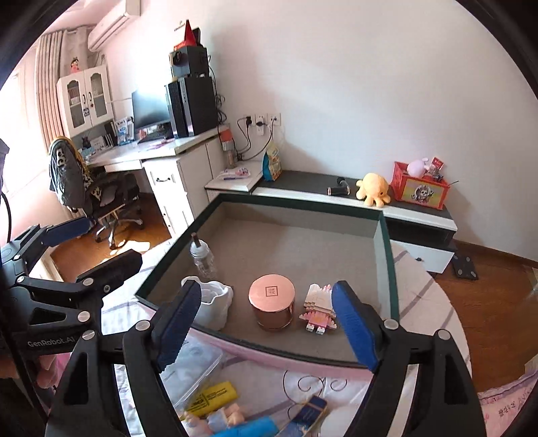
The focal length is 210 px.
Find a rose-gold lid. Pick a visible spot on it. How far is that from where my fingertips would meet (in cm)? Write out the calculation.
Where the fingertips would meet: pixel (266, 287), depth ~ 12.9 cm
Rose-gold lid: pixel (271, 293), depth ~ 19.6 cm
Forward = object depth - fingertip depth = 19.6 - 12.9 = 6.7 cm
Right of the fingertips ~ 0.6 cm
Down from the fingertips ~ 2.5 cm
Straight-line distance = sqrt(forward**2 + right**2 + down**2) = sqrt(6.7**2 + 0.6**2 + 2.5**2) = 7.2 cm
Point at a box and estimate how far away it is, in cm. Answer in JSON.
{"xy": [424, 192], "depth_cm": 87.4}
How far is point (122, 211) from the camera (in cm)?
162.6
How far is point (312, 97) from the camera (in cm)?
100.5
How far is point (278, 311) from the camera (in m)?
0.18
